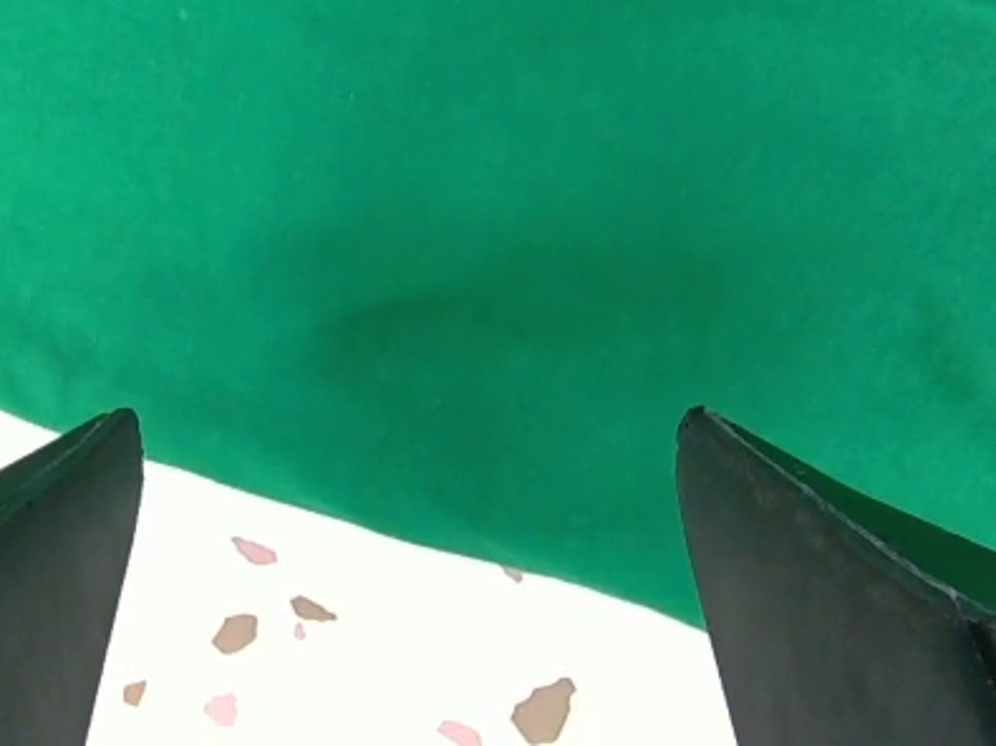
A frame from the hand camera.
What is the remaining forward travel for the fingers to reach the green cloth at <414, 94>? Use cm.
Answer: 4.8 cm.
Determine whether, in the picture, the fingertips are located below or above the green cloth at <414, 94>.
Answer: Below.
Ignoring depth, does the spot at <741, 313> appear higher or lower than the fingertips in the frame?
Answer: Higher.
